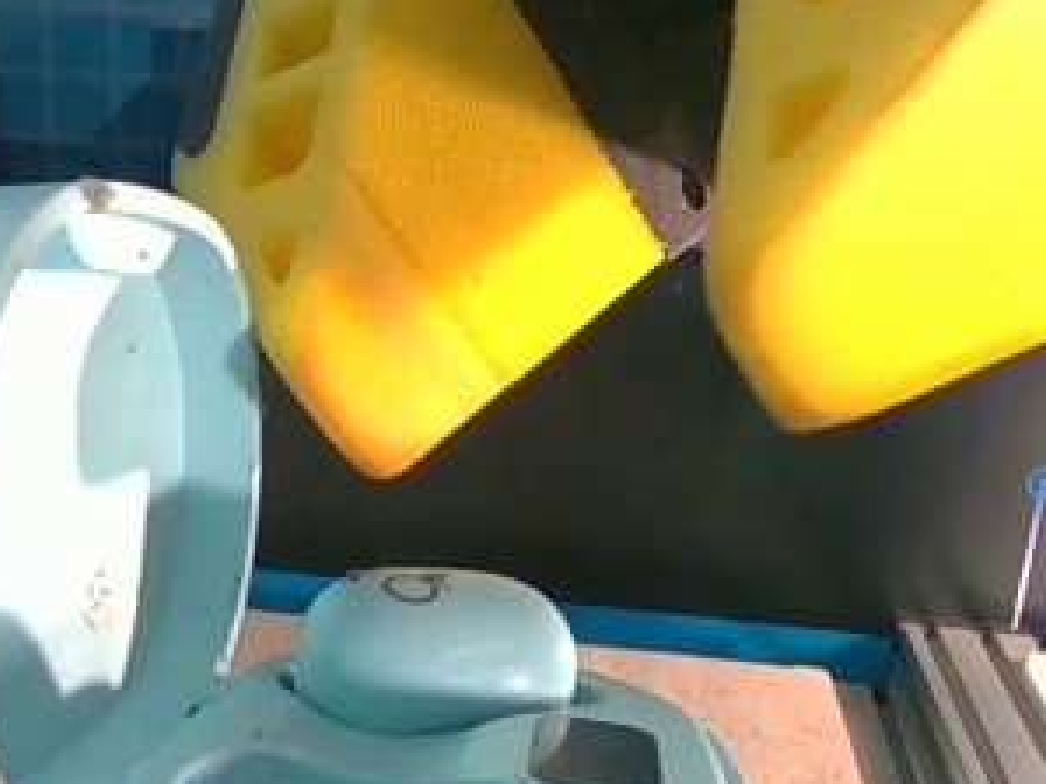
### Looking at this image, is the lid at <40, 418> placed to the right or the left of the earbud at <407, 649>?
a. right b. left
b. left

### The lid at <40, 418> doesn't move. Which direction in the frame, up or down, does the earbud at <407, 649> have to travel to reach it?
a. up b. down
a. up

